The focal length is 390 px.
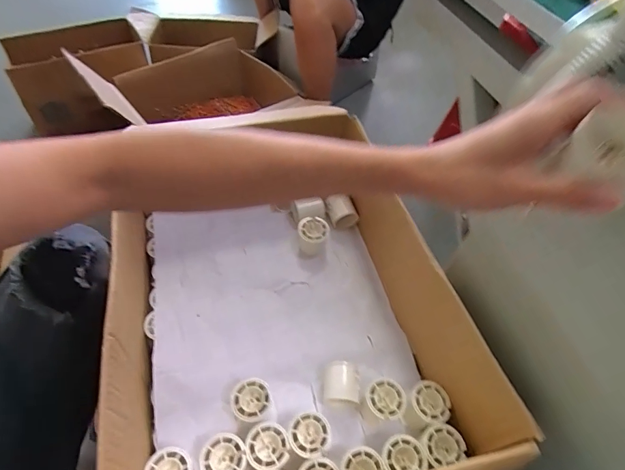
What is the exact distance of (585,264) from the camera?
19.40 inches

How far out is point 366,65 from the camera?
58.32 inches

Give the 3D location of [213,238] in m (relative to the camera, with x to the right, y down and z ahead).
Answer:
(-0.192, 0.007, 0.755)

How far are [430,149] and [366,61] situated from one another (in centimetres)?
131.6

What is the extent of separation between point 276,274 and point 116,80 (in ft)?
2.93

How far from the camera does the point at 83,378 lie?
465 mm

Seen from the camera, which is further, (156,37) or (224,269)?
(156,37)

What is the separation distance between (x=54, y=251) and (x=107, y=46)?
108.8cm

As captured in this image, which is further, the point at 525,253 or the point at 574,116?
the point at 525,253

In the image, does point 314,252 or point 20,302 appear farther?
point 314,252

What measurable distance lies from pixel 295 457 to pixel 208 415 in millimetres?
139

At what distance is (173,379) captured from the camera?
0.56m

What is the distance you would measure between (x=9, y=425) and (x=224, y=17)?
1.57 meters

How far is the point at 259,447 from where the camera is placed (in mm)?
497

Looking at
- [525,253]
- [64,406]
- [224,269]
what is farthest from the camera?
[224,269]

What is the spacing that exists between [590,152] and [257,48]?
1316 millimetres

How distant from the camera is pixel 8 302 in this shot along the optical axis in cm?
42.0

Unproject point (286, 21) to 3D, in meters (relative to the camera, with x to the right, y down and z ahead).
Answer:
(-0.095, -0.772, 1.404)

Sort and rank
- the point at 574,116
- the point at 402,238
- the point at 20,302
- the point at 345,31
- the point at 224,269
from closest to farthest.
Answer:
the point at 574,116 < the point at 20,302 < the point at 224,269 < the point at 402,238 < the point at 345,31

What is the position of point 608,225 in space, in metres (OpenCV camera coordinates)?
(0.356, -0.012, 0.467)

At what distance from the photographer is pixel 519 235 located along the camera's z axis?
20.32 inches

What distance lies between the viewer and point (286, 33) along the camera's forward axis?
4.261ft

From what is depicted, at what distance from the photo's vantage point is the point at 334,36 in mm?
1094
